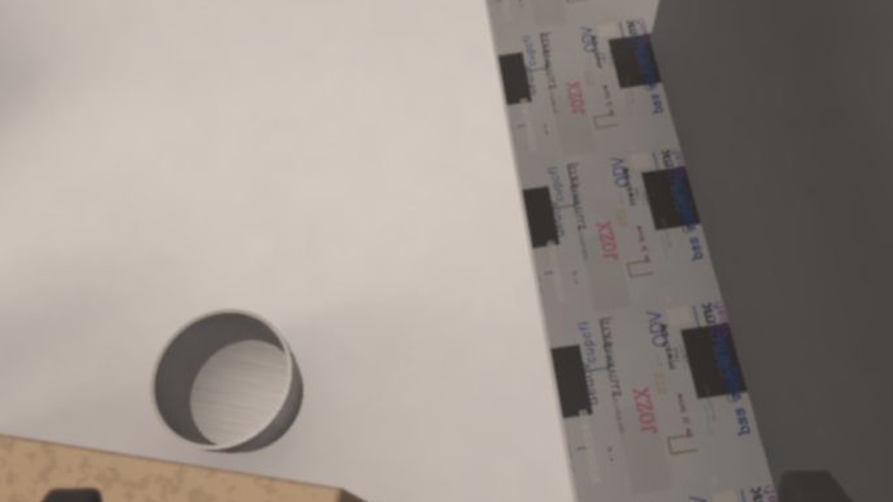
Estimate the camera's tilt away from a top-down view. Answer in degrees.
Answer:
24
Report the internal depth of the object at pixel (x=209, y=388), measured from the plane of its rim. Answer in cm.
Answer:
3
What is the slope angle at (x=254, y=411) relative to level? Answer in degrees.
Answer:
0
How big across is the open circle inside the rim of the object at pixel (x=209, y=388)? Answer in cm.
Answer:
6
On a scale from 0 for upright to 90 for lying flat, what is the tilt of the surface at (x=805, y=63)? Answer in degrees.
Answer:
0
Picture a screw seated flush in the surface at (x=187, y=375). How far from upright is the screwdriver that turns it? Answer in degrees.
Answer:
82
